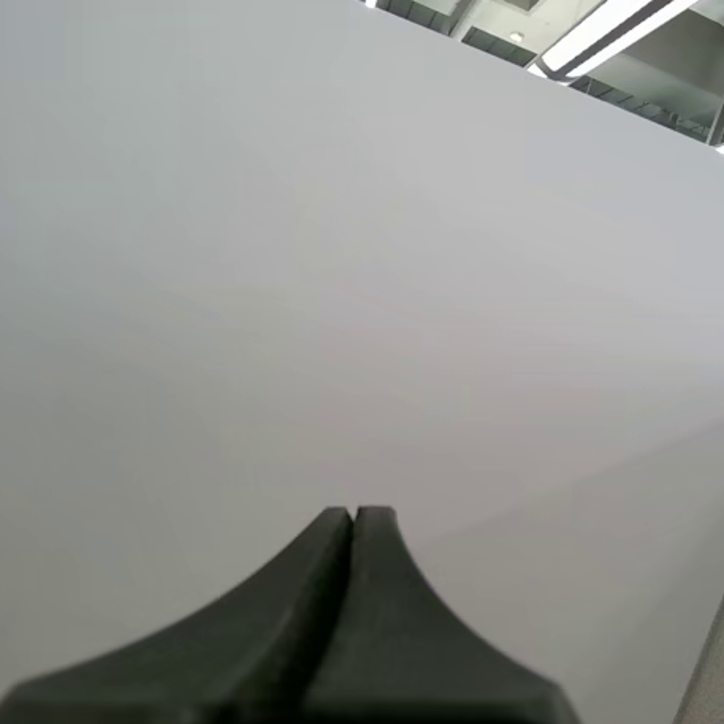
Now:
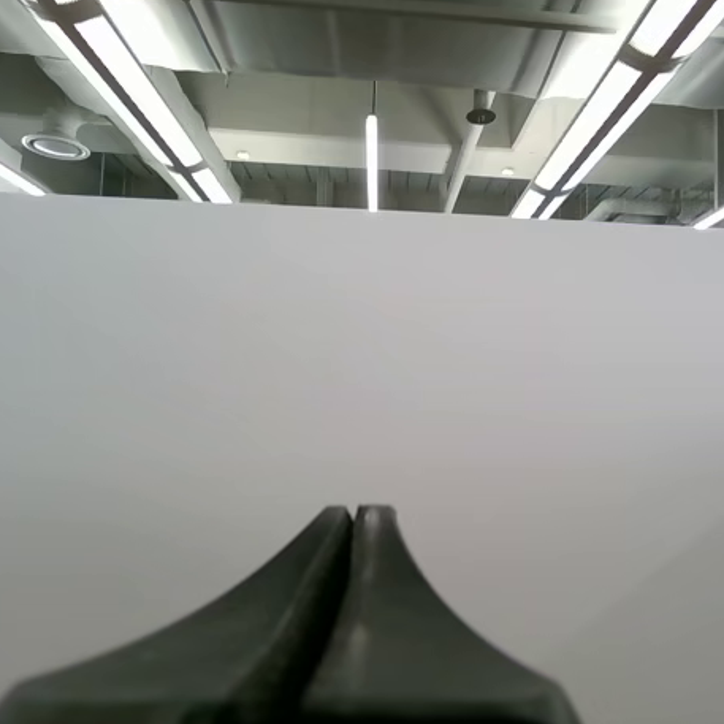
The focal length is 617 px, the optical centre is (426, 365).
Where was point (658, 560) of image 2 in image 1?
[561, 481]
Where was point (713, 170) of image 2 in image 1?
[718, 105]
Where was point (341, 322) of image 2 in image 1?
[300, 134]
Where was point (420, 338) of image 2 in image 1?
[386, 181]
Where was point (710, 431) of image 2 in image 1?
[654, 370]
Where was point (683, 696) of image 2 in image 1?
[541, 607]
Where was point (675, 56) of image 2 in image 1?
out of view
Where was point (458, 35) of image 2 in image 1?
out of view
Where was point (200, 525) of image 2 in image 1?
[81, 323]
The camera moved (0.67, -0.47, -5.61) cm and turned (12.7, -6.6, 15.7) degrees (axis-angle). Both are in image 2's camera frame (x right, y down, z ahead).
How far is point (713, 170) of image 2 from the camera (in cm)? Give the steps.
Same point in image 1: (718, 105)
Lens distortion: small
Without the rotation = (718, 105) rotated by (-12.7, 6.6, -15.7) degrees = (719, 169)
Shift in x = 719 − 713 = 6 px, too small to triangulate
Depth by eye ≈ 449.5 cm
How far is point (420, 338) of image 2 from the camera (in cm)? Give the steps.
Same point in image 1: (386, 181)
Lens distortion: small
Without the rotation = (386, 181) rotated by (-12.7, 6.6, -15.7) degrees = (429, 329)
Shift in x = 429 − 420 = 9 px, too small to triangulate
Depth by eye ≈ 50.3 cm
